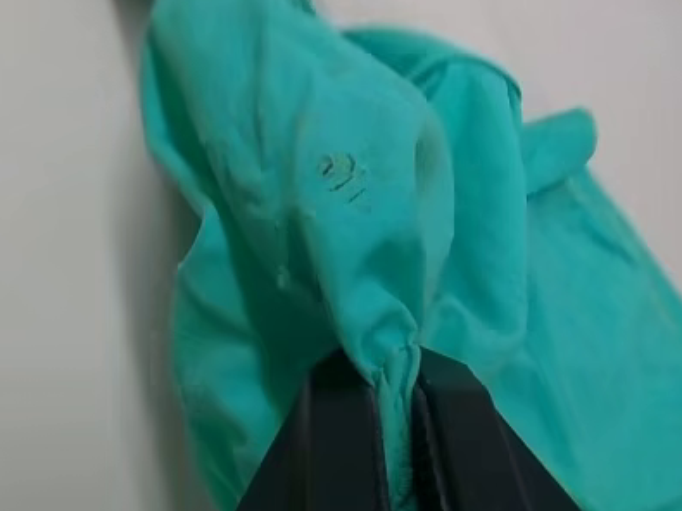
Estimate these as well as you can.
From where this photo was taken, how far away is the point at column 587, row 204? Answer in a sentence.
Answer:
Relative to the camera, the point at column 587, row 204 sits at a depth of 34.9 cm.
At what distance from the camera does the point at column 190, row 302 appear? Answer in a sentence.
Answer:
The camera is separated from the point at column 190, row 302 by 12.9 cm.
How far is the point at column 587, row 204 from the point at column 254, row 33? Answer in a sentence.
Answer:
The vector from the point at column 587, row 204 to the point at column 254, row 33 has a length of 25.2 cm.
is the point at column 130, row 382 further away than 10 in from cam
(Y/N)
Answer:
N
